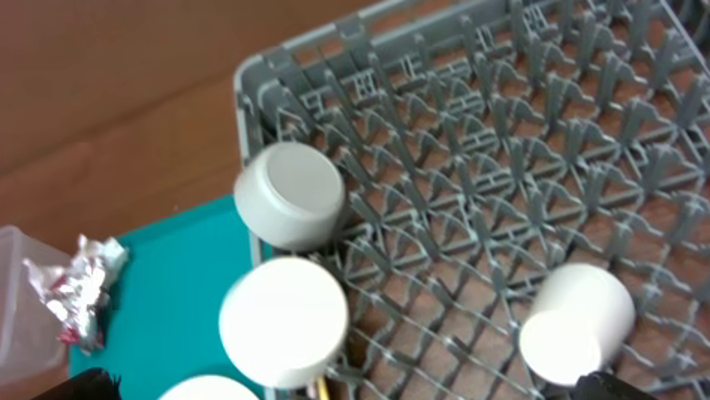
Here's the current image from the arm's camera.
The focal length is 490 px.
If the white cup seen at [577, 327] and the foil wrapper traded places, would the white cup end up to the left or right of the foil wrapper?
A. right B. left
B.

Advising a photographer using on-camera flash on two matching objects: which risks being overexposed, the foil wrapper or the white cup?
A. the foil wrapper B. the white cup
B.

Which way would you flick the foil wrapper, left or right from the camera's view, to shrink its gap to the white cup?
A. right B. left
A.

